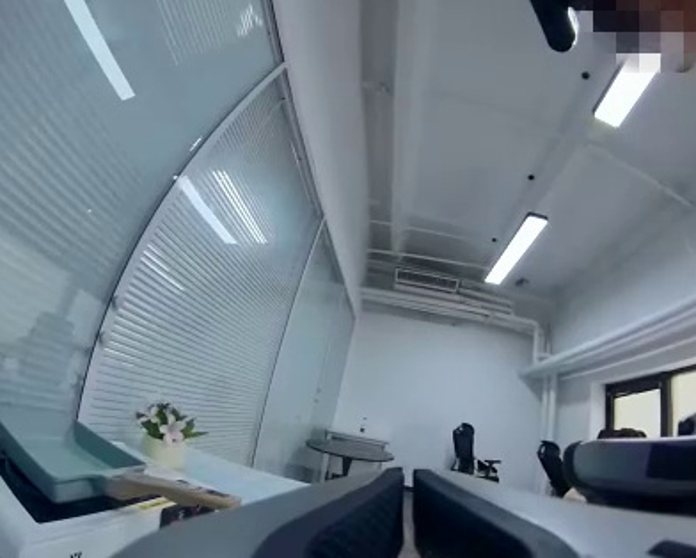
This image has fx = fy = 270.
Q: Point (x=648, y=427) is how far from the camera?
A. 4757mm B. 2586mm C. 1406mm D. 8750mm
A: C
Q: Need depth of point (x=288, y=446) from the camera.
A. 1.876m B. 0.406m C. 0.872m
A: A
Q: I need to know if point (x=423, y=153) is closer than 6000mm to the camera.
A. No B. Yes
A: B
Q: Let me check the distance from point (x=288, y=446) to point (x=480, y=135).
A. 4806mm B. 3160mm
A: B
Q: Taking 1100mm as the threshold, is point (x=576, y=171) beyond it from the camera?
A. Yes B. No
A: A
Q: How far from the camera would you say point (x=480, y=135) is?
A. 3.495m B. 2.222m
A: B
